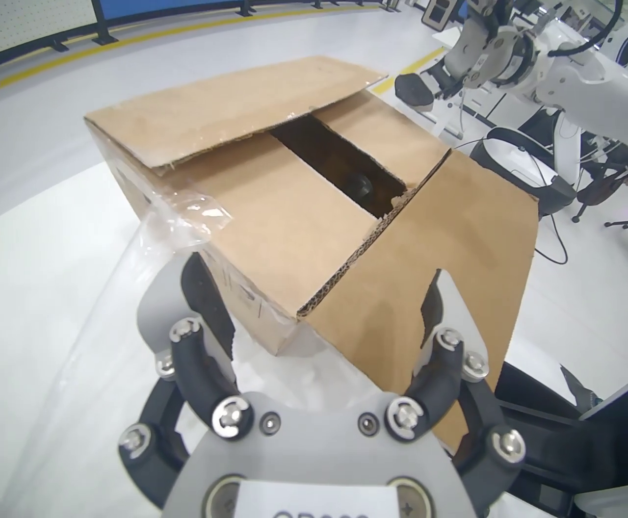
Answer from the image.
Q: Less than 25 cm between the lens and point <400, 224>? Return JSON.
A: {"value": true}
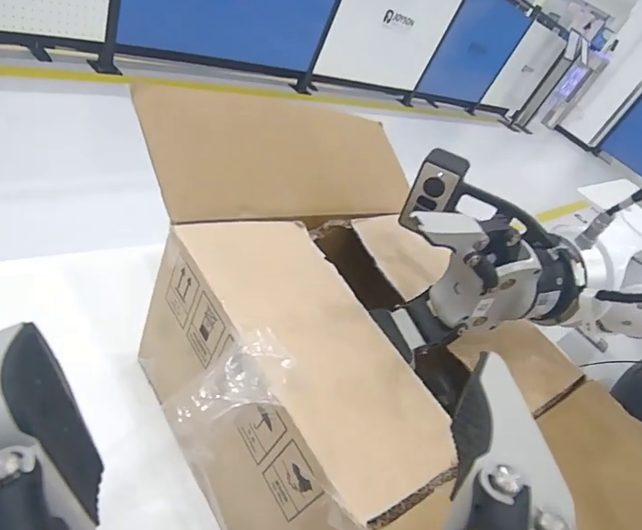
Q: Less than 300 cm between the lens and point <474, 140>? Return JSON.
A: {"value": false}
